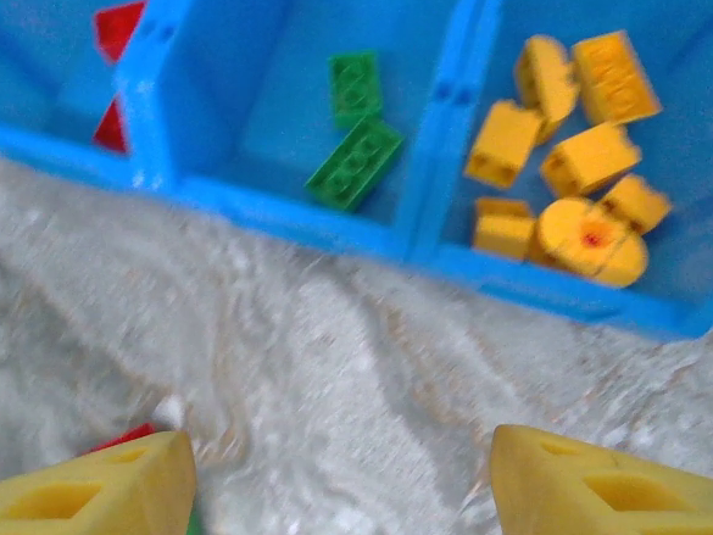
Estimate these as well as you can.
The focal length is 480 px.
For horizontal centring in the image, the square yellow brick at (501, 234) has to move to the left.
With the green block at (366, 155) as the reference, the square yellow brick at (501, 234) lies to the right in the picture.
